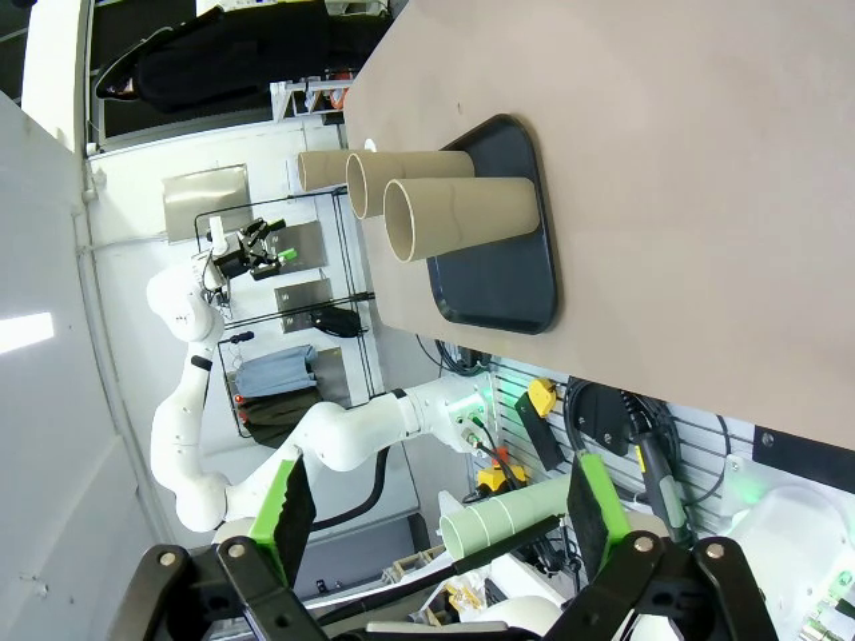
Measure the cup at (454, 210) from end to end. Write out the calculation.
Real size: about 16.7 cm
Opposite edges: (385, 224), (534, 194)
Size in pixels = sqrt((534 - 385)^2 + (224 - 194)^2) = 152 px
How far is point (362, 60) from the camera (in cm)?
235.9
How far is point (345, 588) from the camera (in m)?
4.856
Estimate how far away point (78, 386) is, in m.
2.918
